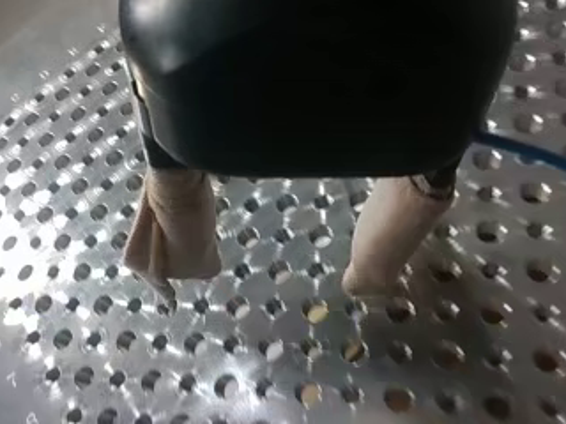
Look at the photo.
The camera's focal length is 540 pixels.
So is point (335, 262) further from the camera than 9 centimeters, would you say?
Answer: Yes
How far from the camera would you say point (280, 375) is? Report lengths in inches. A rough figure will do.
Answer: Looks like 7 inches.
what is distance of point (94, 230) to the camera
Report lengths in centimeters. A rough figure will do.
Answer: Estimated at 22 centimeters.
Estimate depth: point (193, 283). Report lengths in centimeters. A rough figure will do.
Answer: Roughly 20 centimeters.
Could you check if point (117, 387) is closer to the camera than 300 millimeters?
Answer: Yes
